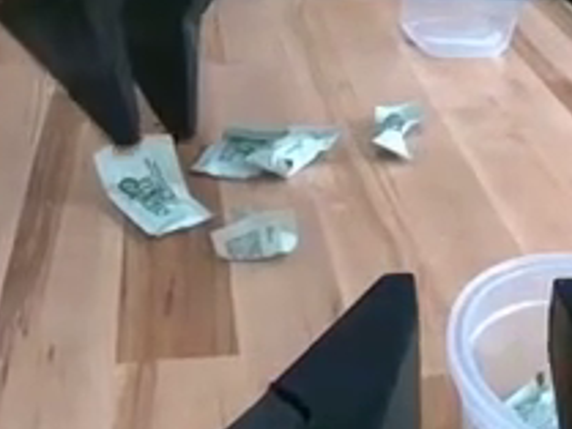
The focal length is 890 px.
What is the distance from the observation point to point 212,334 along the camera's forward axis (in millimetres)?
366

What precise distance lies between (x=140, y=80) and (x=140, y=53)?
1.3cm

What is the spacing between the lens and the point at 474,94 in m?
0.584

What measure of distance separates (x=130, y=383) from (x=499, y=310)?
0.139m

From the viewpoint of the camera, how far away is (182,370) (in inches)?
13.72

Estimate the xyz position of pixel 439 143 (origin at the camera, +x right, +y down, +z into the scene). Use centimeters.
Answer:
(9.3, -4.3, 52.2)

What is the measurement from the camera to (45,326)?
0.367 m

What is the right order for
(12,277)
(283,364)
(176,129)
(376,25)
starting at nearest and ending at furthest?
(283,364) → (12,277) → (176,129) → (376,25)

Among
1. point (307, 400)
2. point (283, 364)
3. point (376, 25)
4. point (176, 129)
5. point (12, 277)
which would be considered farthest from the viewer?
point (376, 25)

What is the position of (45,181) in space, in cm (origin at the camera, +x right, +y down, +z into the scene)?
(-11.7, -1.7, 45.8)

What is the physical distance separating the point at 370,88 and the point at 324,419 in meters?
0.524

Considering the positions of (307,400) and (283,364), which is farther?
(283,364)

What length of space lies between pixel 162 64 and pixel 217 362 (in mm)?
155

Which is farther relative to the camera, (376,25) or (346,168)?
(376,25)

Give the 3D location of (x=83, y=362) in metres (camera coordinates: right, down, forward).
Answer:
(-0.074, 0.055, 0.350)

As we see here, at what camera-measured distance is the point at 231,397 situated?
337mm

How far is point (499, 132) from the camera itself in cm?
53.8

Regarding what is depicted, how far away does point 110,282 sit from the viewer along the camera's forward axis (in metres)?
0.392

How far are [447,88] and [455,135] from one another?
0.071 m

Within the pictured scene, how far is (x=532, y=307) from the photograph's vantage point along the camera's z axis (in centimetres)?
32.1

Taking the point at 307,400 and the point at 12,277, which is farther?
the point at 12,277

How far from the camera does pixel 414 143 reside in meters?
0.520
